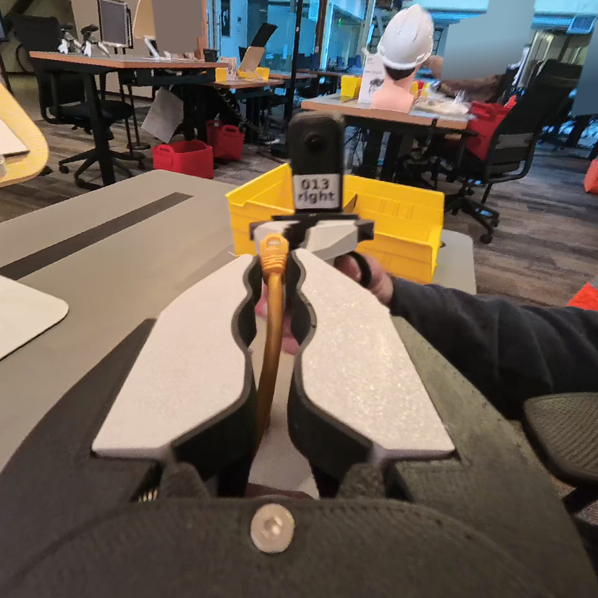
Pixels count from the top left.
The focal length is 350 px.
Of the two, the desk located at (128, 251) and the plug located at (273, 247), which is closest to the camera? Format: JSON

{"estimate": "plug"}

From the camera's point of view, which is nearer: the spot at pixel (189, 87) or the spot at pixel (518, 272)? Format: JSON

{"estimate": "spot at pixel (518, 272)"}

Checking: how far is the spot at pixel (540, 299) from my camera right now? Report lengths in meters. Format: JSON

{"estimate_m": 1.93}

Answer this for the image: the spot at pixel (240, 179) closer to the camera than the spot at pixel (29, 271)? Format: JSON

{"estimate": false}

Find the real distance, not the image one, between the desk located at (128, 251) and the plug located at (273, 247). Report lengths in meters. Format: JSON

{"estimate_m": 0.47}

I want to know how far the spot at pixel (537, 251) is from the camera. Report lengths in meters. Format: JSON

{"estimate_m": 2.42}

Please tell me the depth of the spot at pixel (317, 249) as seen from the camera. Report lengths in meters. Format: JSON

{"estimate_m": 0.18}

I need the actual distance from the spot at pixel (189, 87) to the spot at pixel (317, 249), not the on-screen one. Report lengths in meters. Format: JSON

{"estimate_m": 3.42}

